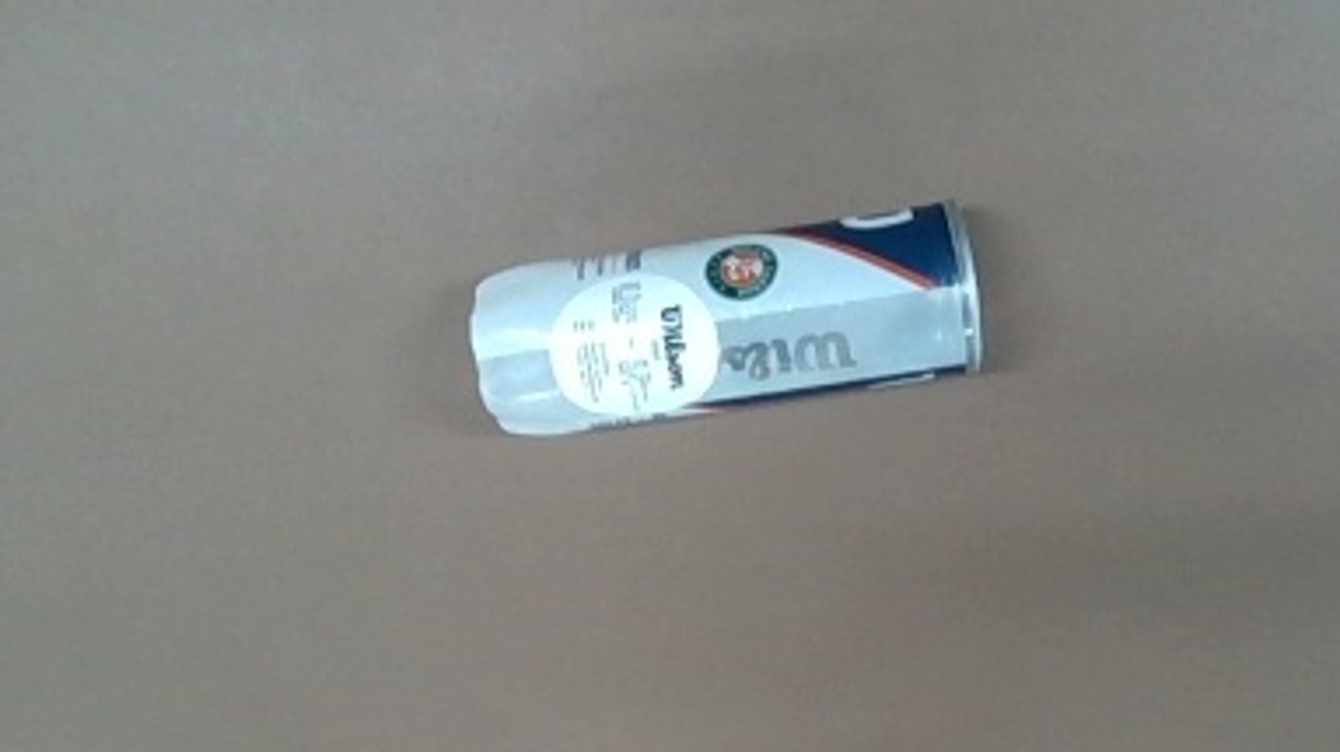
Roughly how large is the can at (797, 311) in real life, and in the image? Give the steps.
Actual span: about 20.5 cm
Opposite edges: (478, 359), (973, 285)
Apparent span = sqrt((973 - 478)^2 + (359 - 285)^2) = 501 px
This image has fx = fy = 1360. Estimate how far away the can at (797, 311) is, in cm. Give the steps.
Depth = focal length * actual span / apparent span = 1360 * 20.5 / 501 = 55.6 cm
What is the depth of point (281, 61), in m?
0.613
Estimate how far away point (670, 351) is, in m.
0.556
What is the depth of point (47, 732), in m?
0.677
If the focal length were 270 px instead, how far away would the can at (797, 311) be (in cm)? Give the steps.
Depth = focal length * actual span / apparent span = 270 * 20.5 / 501 = 11.0 cm
